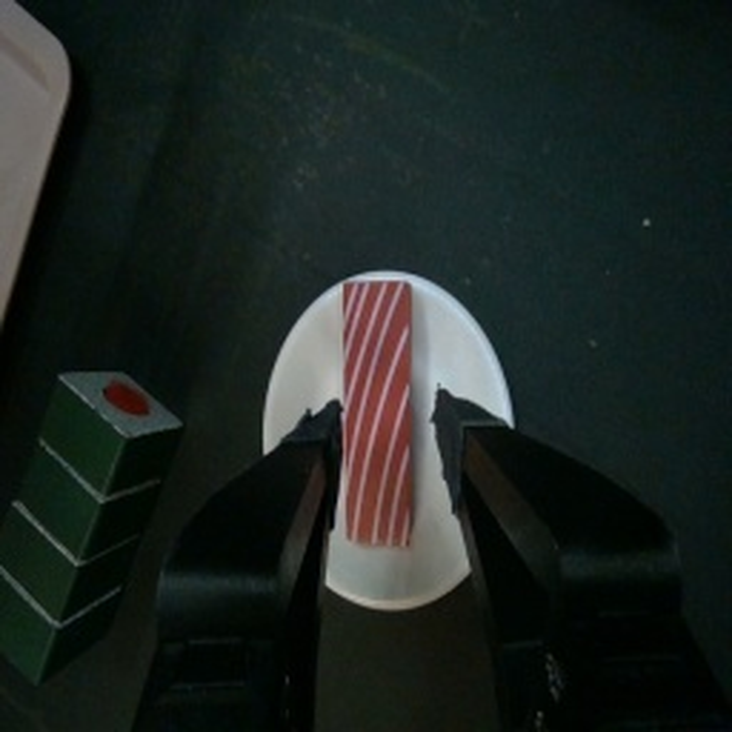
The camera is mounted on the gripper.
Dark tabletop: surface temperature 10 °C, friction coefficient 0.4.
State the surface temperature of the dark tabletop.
The surface temperature of the dark tabletop is 10 °C.
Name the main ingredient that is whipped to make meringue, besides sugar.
Egg whites
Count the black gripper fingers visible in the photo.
Two fingers
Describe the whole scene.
A reddish block with pale diagonal stripes lies on a white plate, between the black fingers of a gripper. To the left is a row of dark green blocks with thin pale lines between them, and a red spot on the pale end face. The surface is dark, and the edge of a pale tray-like object shows in the upper left corner.
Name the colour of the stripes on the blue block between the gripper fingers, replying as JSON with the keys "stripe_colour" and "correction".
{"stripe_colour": "white", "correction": "The block is red, not blue."}
Depth estimate for the spot at pixel (433, 518), please. (Unit: centimetres) No need to be exact. Digits only.
18
The spot at pixel (187, 107) and the salmon located at (381, 404): which of them is farther from the lens?
spot at pixel (187, 107)
Estimate how far the salmon located at (381, 404) lies from the small white plate located at (330, 358) in the physical scene. (Unit: centimetres) No need to be exact. Digits only.
3
does the small white plate located at (330, 358) exceed 10 centimeters in distance from the camera
Yes.
